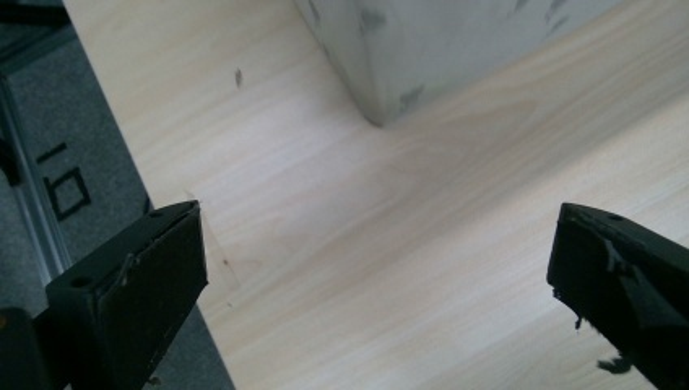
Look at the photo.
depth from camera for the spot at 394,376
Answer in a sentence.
The camera is 25.3 cm from the spot at 394,376.
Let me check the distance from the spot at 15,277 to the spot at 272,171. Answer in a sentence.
I'd say 114.6 cm.
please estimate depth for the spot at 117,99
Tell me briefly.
31.0 cm.
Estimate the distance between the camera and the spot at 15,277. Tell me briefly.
Somewhere near 98.8 cm.
